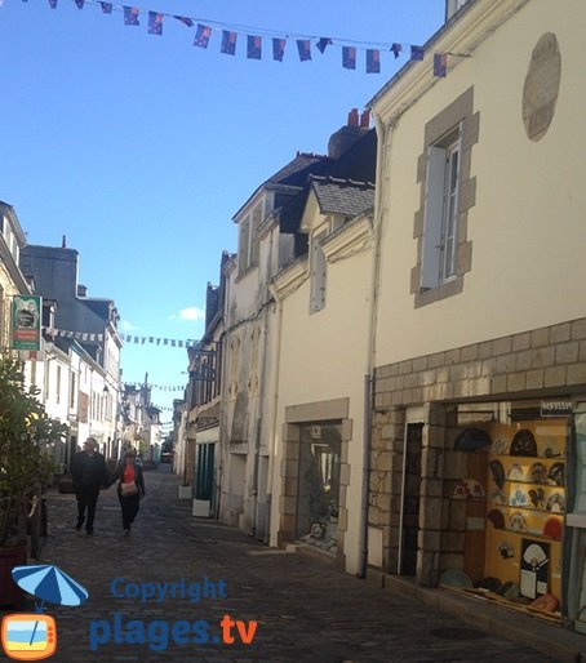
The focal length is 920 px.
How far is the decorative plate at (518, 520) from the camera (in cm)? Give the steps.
Endpoints: (517, 511), (517, 531)
Actual span ≈ 18.7 cm
Span in the image = 531 - 511 = 20 px
Distance = focal length × actual span / span in the image = 920 × 18.7 / 20 = 860.2 cm
